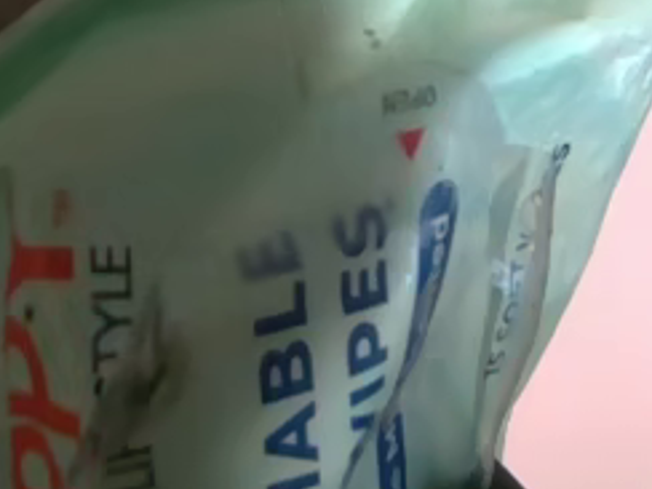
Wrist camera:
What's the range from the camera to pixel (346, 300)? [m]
0.07 meters
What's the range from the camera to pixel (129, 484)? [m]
0.06 meters
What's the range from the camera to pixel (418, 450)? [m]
0.07 meters
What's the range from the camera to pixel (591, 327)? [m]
0.54 meters
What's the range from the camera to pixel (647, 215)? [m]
0.51 meters
